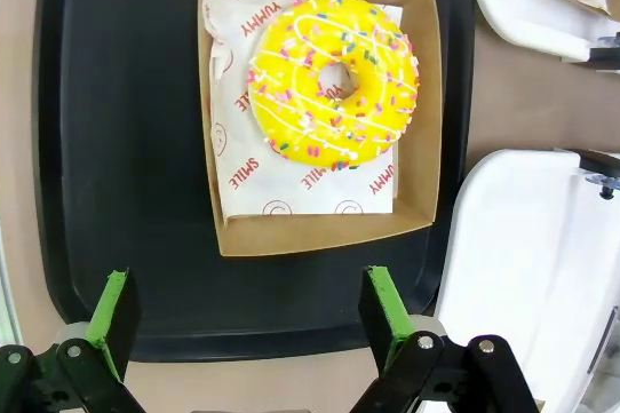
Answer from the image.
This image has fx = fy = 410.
Query: Exceeds 4 cm in width: the yellow-iced donut at (317, 130)?
Result: yes
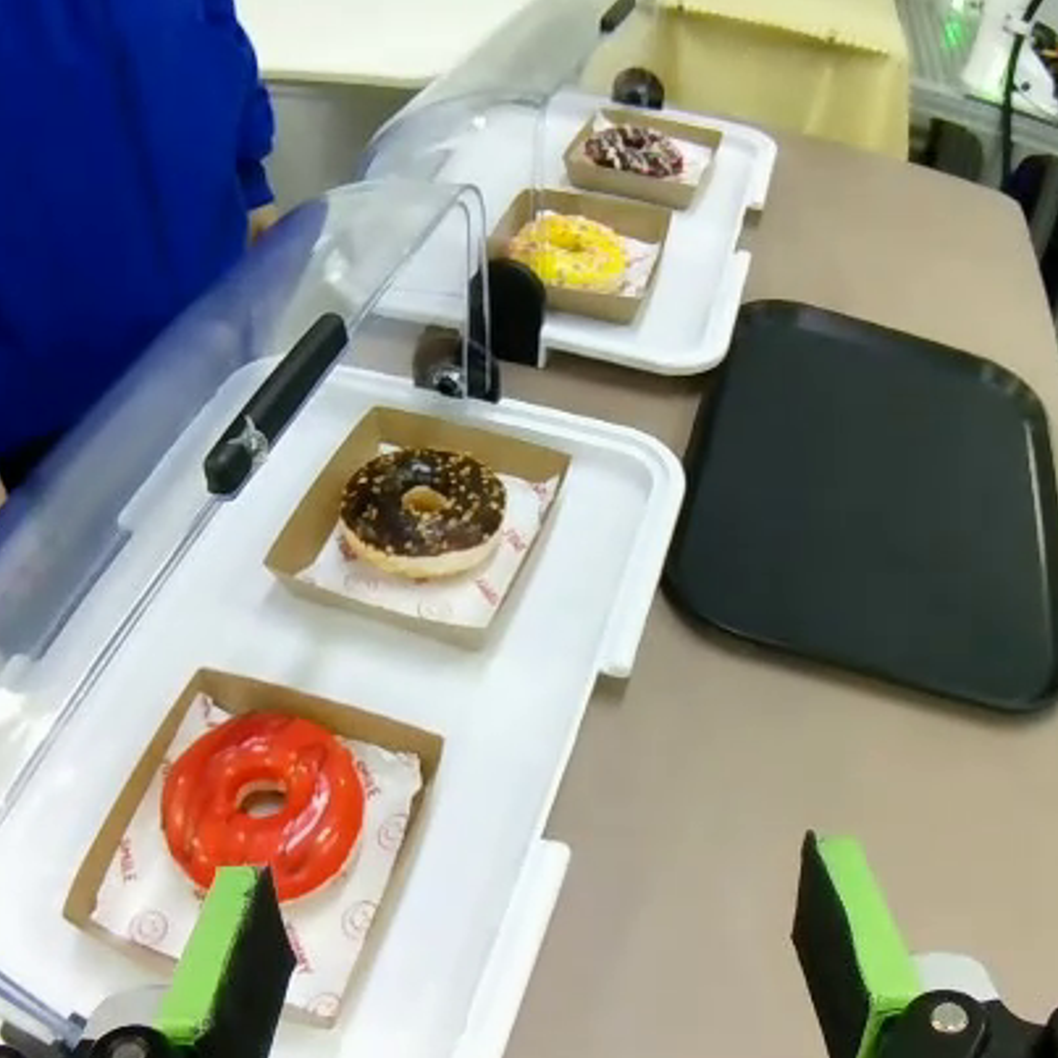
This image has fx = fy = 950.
Query: Exceeds 18 cm in width: the chocolate donut at (423, 513)?
Result: no
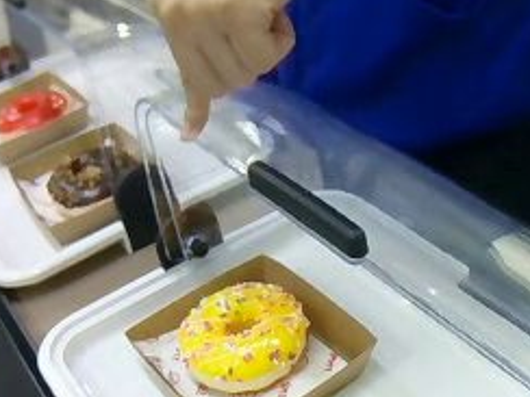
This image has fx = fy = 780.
Query: Exceeds 4 cm in width: the yellow donut at (244, 333)?
Result: yes
